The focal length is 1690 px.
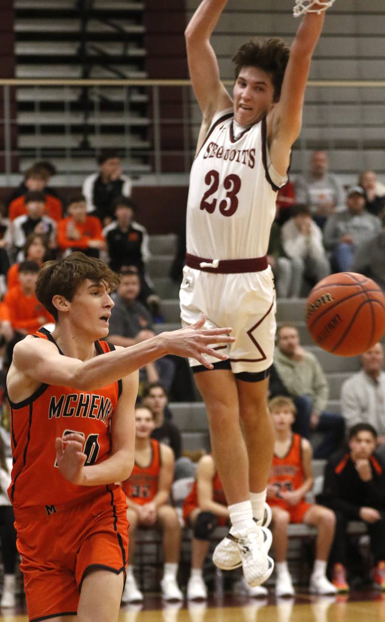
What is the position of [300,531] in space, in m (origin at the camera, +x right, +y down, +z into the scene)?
(0.94, 1.93, 14.81)

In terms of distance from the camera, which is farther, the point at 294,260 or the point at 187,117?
the point at 187,117

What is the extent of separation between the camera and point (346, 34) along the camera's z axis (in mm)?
25747

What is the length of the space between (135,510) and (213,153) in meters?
6.27

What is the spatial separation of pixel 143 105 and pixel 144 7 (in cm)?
145

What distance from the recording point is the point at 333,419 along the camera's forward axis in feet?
53.8

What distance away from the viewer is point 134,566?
1491 cm

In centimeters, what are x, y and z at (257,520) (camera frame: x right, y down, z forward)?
(33, 108, 868)

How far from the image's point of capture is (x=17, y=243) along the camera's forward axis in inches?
719

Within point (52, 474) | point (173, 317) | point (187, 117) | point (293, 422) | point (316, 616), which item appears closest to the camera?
point (52, 474)

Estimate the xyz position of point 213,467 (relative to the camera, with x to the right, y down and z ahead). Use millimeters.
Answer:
(178, 1302, 14044)

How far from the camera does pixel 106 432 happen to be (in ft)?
24.0

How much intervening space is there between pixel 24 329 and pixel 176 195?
5905mm

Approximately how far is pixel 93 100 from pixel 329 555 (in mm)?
10905

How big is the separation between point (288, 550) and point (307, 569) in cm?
24

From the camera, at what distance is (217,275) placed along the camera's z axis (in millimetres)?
8233

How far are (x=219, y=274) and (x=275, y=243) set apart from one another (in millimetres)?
11178

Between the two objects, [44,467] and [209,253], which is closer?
[44,467]

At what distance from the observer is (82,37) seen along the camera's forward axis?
925 inches

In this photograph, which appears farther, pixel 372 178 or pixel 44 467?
pixel 372 178

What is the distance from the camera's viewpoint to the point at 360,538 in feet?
50.8

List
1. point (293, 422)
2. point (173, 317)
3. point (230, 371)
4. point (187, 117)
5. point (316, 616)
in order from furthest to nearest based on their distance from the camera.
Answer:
point (187, 117), point (173, 317), point (293, 422), point (316, 616), point (230, 371)

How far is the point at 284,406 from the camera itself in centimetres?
1475
